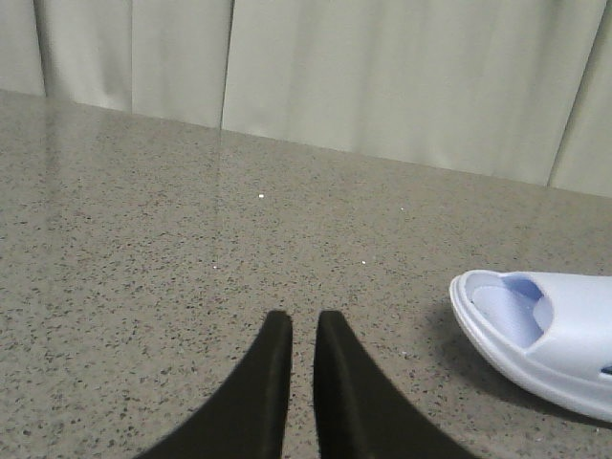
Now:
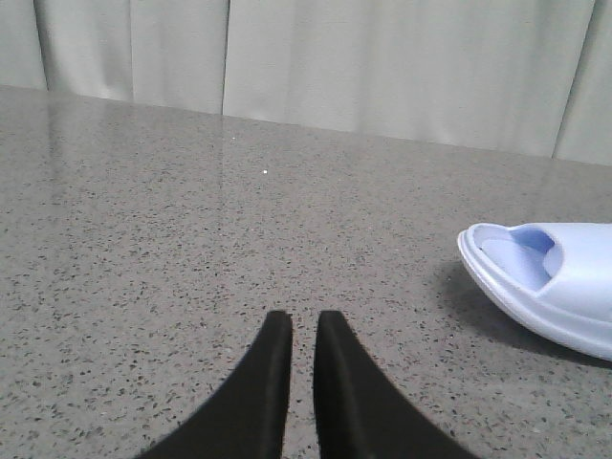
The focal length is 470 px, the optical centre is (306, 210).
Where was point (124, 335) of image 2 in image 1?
[114, 381]
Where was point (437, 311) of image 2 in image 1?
[427, 358]
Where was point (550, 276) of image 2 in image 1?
[540, 331]
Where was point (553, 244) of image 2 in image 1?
[543, 296]
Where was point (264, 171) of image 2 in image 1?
[260, 195]
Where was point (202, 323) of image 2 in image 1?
[192, 369]
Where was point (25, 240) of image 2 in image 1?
[18, 270]
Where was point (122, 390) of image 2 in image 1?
[110, 444]
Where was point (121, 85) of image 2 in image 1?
[121, 94]
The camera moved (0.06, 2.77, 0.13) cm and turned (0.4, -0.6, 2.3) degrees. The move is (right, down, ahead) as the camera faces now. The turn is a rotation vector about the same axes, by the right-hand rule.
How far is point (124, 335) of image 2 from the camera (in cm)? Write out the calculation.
Same point in image 1: (114, 381)
Lens distortion: small
Without the rotation = (114, 381) rotated by (-0.4, 0.6, -2.3) degrees = (126, 391)
Disparity in y = 391 - 335 = 56 px
Pixels from centre = 391 - 210 = 181 px
Depth = (focal length * move down - pixels from centre * move ahead) / disparity = (470 * 2.77 - 181 * 0.13) / 56 = (1301.9 - 23.53) / 56 = 1278.37 / 56 = 22.8 cm
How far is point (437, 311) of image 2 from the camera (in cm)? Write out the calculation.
Same point in image 1: (427, 358)
Lens distortion: small
Without the rotation = (427, 358) rotated by (-0.4, 0.6, -2.3) degrees = (438, 357)
Disparity in y = 357 - 311 = 46 px
Pixels from centre = 357 - 210 = 147 px
Depth = (focal length * move down - pixels from centre * move ahead) / disparity = (470 * 2.77 - 147 * 0.13) / 46 = (1301.9 - 19.11) / 46 = 1282.79 / 46 = 27.9 cm
